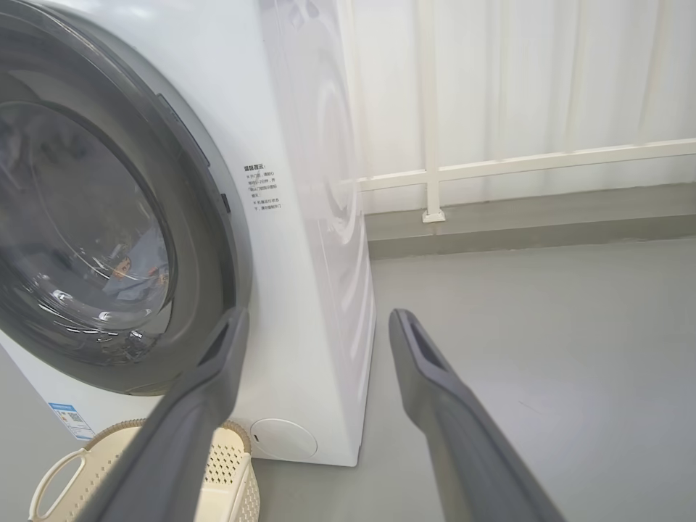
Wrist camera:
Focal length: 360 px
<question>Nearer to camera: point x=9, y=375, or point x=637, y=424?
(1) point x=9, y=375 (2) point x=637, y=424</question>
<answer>2</answer>
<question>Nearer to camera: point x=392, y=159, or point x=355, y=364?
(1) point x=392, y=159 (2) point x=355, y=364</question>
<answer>2</answer>
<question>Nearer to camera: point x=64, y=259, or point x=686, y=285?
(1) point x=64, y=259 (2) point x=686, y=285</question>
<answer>1</answer>
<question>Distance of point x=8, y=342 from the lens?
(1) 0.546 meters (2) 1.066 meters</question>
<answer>1</answer>
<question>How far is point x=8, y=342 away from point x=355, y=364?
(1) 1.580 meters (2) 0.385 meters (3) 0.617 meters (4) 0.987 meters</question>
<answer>3</answer>
